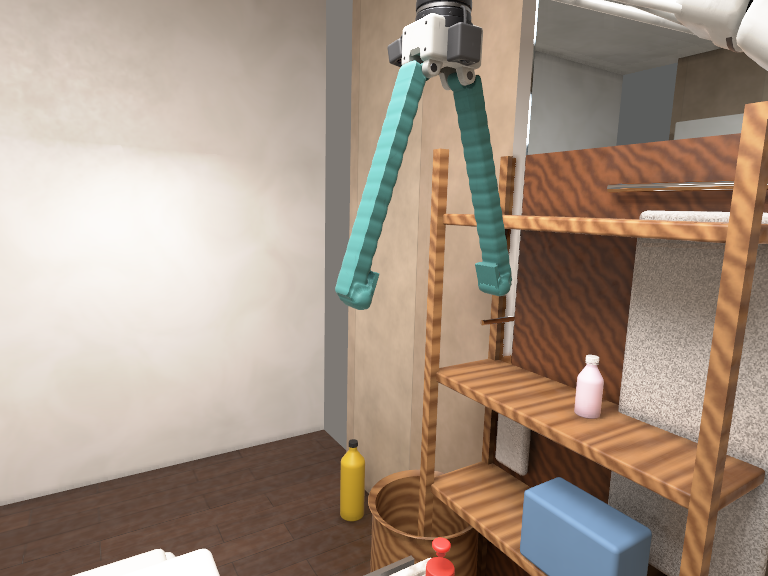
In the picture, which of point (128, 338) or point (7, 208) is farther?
point (128, 338)

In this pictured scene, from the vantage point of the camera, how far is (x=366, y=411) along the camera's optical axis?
7.720ft

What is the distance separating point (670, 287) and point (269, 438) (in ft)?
7.957

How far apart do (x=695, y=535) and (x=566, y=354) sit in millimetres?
562

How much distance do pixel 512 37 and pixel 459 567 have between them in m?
1.591

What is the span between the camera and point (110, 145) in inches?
87.74

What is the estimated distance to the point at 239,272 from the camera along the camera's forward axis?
2.630 meters

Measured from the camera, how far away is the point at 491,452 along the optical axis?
5.136 ft

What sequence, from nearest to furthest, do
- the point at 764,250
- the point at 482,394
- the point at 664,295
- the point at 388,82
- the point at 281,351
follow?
1. the point at 764,250
2. the point at 664,295
3. the point at 482,394
4. the point at 388,82
5. the point at 281,351

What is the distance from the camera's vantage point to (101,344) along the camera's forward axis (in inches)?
91.83

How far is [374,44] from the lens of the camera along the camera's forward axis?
2.079 m

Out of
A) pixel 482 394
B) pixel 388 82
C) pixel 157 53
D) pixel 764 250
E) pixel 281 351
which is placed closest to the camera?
pixel 764 250

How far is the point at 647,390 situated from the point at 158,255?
7.214 ft

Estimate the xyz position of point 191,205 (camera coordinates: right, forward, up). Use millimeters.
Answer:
(-975, 2450, 418)

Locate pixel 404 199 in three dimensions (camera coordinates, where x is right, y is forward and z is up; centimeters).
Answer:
(8.3, 196.1, 35.9)

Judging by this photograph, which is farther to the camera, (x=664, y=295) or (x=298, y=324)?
(x=298, y=324)

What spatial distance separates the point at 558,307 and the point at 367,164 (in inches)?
47.40

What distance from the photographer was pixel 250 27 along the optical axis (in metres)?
2.470

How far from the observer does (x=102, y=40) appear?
2.153 m

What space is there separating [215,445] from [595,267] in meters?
2.296

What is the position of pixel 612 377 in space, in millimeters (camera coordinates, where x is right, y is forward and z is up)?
(563, 1192, -221)

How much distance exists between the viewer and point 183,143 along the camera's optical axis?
7.834 feet

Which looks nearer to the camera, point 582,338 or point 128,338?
point 582,338
